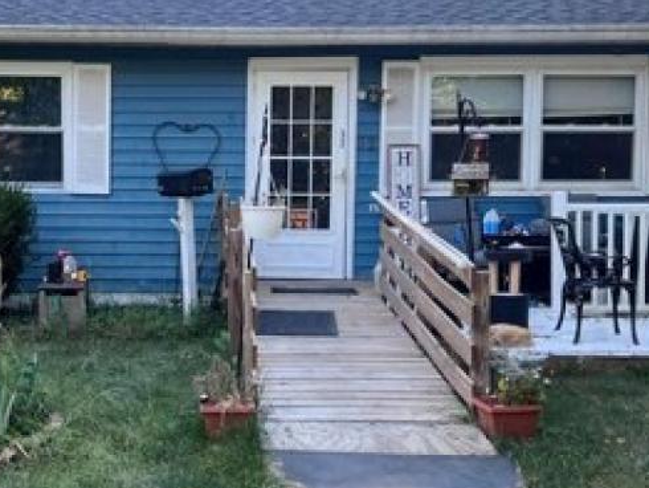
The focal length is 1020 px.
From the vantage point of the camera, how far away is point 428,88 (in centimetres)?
955

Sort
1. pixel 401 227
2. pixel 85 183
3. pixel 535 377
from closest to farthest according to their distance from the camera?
pixel 535 377, pixel 401 227, pixel 85 183

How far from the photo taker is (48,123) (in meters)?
9.27

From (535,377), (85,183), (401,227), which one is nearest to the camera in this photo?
(535,377)

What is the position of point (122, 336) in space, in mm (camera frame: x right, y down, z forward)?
(-1614, 736, 8035)

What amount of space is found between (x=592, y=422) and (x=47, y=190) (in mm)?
5472

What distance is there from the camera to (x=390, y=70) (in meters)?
9.46

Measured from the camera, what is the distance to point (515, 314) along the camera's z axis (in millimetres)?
7649

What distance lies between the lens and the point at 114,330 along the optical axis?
8141 millimetres

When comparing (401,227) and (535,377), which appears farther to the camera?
(401,227)

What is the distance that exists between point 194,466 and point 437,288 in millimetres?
2375

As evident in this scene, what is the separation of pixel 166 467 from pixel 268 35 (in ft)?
16.9

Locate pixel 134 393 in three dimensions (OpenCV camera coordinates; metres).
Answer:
(-1.14, 0.89, 6.04)

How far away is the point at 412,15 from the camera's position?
31.3 ft

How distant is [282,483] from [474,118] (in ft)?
18.7

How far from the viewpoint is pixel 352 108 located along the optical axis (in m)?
9.48

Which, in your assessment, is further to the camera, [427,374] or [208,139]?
[208,139]

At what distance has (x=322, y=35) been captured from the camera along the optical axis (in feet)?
29.5

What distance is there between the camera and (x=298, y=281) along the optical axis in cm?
946

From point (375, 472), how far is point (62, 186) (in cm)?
547

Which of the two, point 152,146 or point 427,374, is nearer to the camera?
point 427,374

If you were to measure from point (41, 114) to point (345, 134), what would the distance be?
2805 millimetres

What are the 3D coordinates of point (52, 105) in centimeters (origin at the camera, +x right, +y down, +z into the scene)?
(-252, -129, 926)
